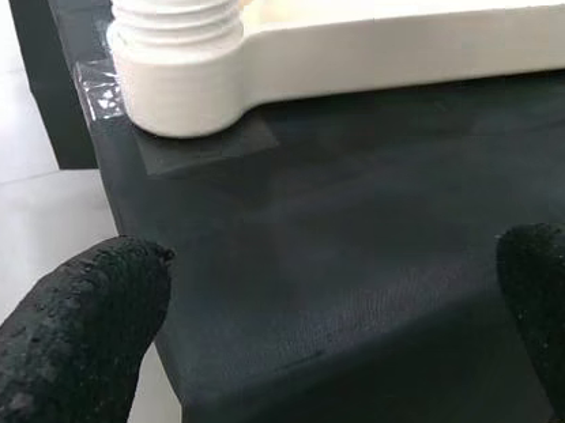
<question>How far is it from pixel 331,245 over to pixel 380,21? Use m. No need to be exact. Tell me briefly.</question>
<answer>I'd say 0.09 m.</answer>
<question>Is pixel 230,293 nearer to the camera than pixel 405,112, or the other way round? Tell me briefly.</question>
<answer>Pixel 230,293 is the nearer one.</answer>
<question>How far apart are pixel 159,127 and pixel 474,184 in real space, point to point? Use m. No need to be exact. Tell me briefly.</question>
<answer>That's roughly 0.12 m.</answer>
<question>Identify the one closer to the camera: pixel 331,245 or pixel 159,127. Tell me briefly.</question>
<answer>That would be pixel 331,245.</answer>
